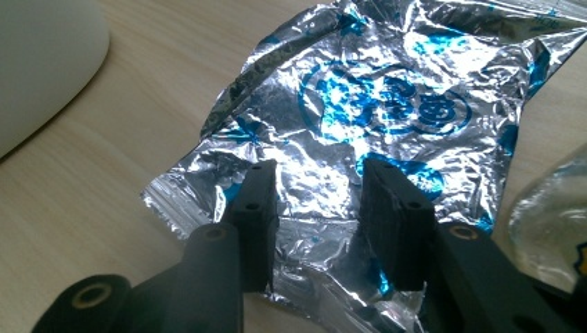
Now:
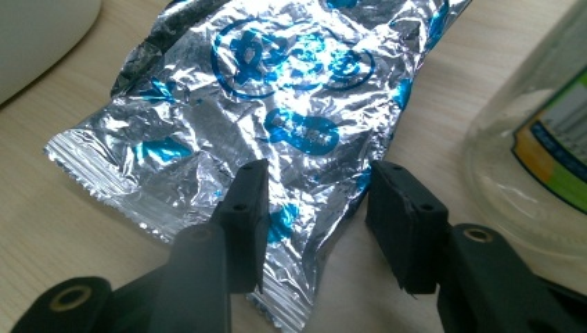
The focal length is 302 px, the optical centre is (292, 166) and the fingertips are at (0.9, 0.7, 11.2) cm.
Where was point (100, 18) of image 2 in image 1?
[107, 62]
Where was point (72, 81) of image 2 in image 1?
[72, 131]
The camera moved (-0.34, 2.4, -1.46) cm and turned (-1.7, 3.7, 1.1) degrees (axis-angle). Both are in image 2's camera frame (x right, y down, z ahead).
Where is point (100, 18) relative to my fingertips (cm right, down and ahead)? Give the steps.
Match in image 1: (107, 62)
Lens distortion: small
Corrected for the turn = (107, 62) rotated by (1.7, -3.7, -1.1) degrees = (75, 51)
Parallax in y = 51 - 18 = 33 px
Pixels from centre = 51 - 166 = -115 px
Depth = (focal length * move down - pixels from centre * move ahead) / parallax = (302 * 2.4 - (-115) * (-1.46)) / 33 = (724.8 - 167.9) / 33 = 556.9 / 33 = 16.9 cm
Right of the camera: about -10.9 cm
Down from the camera: about -8.3 cm
Offset = (right, down, depth) - fingertips = (-10.9, -8.3, 16.9) - (0.9, 0.7, 11.2) = (-11.8, -9.0, 5.7) cm
Between the fingers? no
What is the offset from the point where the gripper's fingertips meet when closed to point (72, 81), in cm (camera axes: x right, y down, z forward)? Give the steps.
Match in image 1: (72, 131)
Lens distortion: small
Corrected for the turn = (72, 131) rotated by (1.7, -3.7, -1.1) degrees = (39, 124)
Parallax in y = 124 - 81 = 43 px
Pixels from centre = 124 - 166 = -42 px
Depth = (focal length * move down - pixels from centre * move ahead) / parallax = (302 * 2.4 - (-42) * (-1.46)) / 43 = (724.8 - 61.32) / 43 = 663.48 / 43 = 15.4 cm
Right of the camera: about -11.4 cm
Down from the camera: about -4.4 cm
Offset = (right, down, depth) - fingertips = (-11.4, -4.4, 15.4) - (0.9, 0.7, 11.2) = (-12.3, -5.1, 4.2) cm
Between the fingers? no
